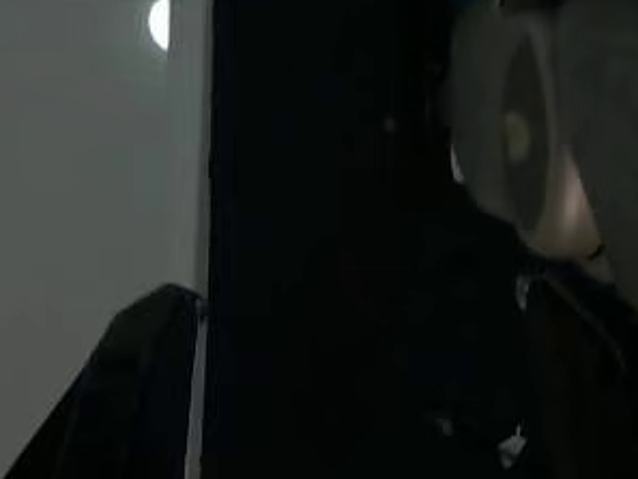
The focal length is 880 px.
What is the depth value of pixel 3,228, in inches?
roughly 27.4 inches
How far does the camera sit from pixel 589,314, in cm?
roughly 9.5 centimetres
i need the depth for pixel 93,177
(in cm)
roughly 68.1 centimetres
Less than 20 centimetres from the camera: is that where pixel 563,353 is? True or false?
true
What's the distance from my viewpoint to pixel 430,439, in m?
roughly 0.720 metres
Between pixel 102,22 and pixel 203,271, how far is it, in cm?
roughly 20.5 centimetres
